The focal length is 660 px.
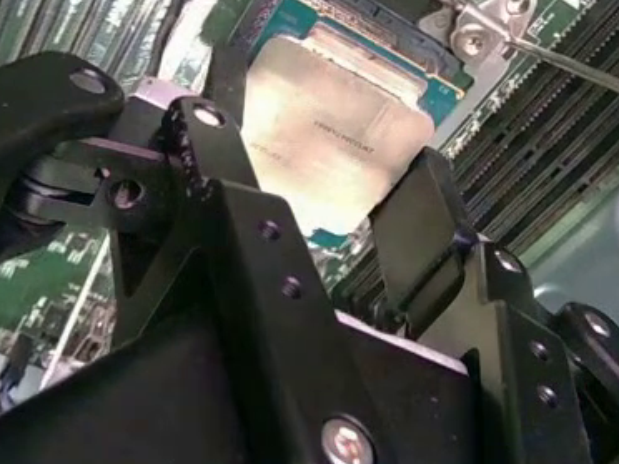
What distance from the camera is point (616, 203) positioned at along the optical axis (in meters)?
0.192

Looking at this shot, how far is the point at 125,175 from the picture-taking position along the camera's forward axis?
104mm

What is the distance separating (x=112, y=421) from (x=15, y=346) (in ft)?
0.605

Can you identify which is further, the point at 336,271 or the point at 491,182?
the point at 336,271

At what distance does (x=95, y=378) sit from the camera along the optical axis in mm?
67

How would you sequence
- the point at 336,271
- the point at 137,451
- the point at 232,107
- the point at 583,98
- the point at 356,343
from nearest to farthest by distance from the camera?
1. the point at 137,451
2. the point at 356,343
3. the point at 232,107
4. the point at 583,98
5. the point at 336,271

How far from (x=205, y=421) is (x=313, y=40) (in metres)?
0.091

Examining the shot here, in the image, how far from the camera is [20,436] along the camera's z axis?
0.190ft

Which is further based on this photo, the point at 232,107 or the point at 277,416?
the point at 232,107

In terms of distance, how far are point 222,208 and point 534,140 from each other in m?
0.118

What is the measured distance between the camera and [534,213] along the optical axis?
195mm

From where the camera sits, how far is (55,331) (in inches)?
8.83

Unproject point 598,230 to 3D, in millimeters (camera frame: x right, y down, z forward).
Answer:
(83, -1, 195)

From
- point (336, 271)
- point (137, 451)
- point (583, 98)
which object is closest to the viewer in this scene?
point (137, 451)

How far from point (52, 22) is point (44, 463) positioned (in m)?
0.125

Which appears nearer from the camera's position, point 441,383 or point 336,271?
point 441,383

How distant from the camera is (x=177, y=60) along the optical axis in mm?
160

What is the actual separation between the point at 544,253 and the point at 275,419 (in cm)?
15.9

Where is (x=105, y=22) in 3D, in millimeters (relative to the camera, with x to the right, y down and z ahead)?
(-49, -51, 153)

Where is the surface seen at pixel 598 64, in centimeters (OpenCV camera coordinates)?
(7.2, -4.2, 16.4)

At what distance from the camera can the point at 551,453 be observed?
8.1 cm

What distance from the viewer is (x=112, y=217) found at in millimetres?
105

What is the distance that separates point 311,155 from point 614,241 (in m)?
0.096
